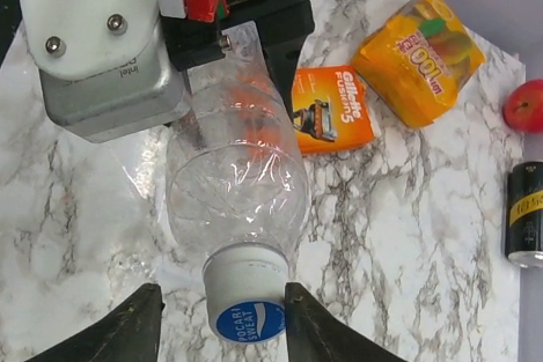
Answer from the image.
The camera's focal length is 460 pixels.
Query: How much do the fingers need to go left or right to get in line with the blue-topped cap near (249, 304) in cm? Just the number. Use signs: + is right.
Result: +0.9
